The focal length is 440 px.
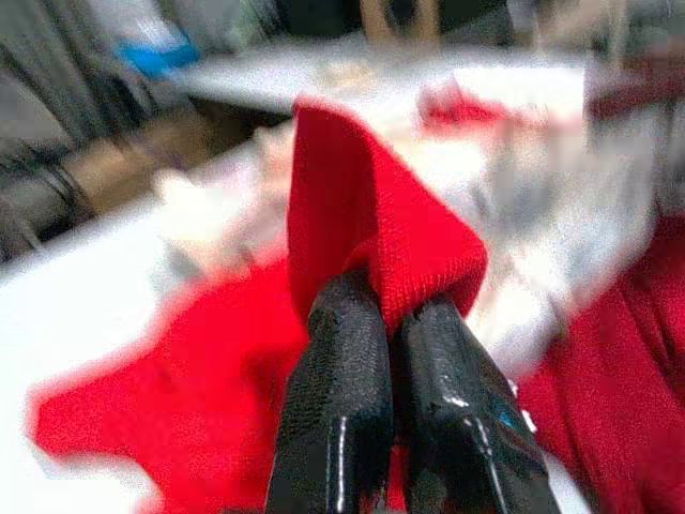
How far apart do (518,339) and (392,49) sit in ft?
2.48

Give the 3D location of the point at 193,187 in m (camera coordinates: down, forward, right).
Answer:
(-0.072, 0.434, -0.151)

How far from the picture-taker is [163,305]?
0.39 meters

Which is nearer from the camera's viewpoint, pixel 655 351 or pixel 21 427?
pixel 655 351

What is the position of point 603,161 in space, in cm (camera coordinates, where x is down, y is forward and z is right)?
(-6.0, 26.0, 15.6)

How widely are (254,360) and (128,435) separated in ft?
0.39

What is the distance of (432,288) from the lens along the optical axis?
0.07 meters

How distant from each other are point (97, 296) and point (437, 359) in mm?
445

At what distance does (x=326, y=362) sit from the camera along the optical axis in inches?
2.45

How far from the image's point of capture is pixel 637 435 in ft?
0.66

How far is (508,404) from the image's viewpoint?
0.06m

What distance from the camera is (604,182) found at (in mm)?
258

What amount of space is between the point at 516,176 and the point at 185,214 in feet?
0.92

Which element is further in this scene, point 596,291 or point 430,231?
point 596,291

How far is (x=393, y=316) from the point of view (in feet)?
0.23

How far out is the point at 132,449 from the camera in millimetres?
266

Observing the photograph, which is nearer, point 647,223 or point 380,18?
point 647,223
